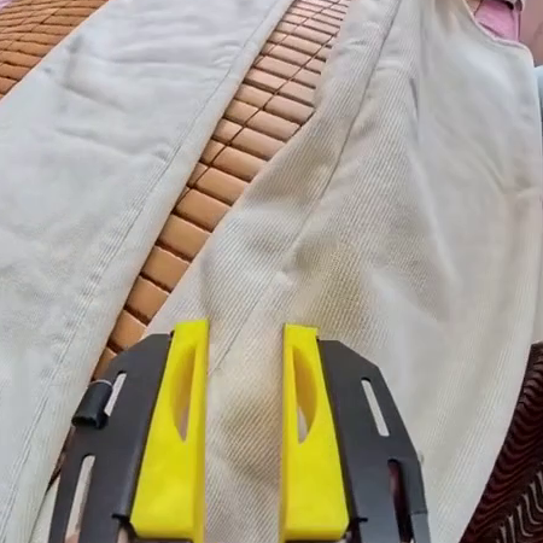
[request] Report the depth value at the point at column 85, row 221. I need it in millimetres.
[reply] about 215 millimetres
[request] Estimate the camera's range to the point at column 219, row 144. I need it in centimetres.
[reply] about 24.9 centimetres
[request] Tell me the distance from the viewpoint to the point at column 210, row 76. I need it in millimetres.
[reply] about 275 millimetres
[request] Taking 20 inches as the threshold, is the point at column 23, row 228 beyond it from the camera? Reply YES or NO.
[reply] NO
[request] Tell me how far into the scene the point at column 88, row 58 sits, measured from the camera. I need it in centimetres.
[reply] about 30.2 centimetres
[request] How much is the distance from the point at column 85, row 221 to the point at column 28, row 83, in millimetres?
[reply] about 241 millimetres
